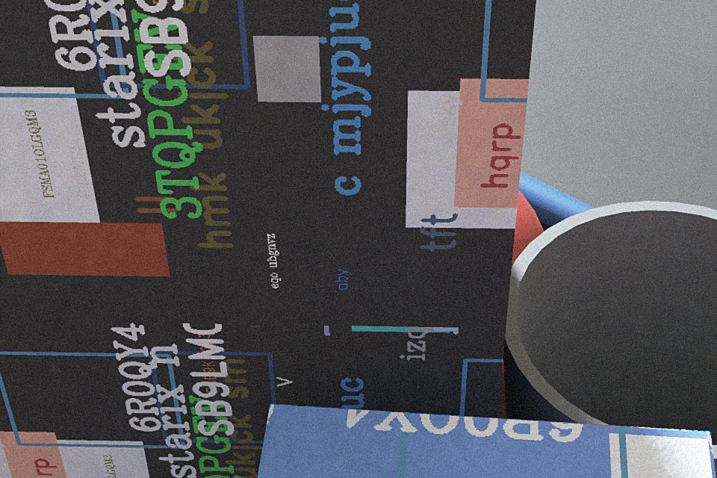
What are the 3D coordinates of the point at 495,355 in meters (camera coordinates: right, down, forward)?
(0.025, 0.021, 0.245)

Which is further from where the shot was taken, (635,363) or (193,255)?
(635,363)

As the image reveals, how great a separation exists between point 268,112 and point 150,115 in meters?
0.018

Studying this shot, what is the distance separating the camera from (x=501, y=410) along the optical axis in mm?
402

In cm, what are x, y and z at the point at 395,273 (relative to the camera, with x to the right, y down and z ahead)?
(0.6, 0.6, 23.2)

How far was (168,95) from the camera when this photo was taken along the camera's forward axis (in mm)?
207

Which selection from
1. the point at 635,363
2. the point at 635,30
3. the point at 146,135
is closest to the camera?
the point at 146,135

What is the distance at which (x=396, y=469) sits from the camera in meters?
0.225

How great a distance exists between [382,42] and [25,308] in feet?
0.279

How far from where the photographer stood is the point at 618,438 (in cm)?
22.9

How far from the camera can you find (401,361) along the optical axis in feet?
0.811

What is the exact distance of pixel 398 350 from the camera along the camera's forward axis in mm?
245

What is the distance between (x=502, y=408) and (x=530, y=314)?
0.358 ft

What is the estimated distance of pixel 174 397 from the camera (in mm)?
256

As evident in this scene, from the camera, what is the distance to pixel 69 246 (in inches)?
9.04

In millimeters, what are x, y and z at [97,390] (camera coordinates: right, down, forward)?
(-49, 28, 255)

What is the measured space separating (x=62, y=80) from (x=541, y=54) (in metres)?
0.346

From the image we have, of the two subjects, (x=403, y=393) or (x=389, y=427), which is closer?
(x=389, y=427)

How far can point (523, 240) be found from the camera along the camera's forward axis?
0.372 meters

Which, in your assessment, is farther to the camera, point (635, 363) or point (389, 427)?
point (635, 363)

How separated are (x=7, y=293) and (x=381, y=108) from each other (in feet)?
0.253

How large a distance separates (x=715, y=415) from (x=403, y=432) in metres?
0.124

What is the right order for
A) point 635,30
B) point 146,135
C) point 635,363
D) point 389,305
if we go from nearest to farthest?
point 146,135, point 389,305, point 635,363, point 635,30
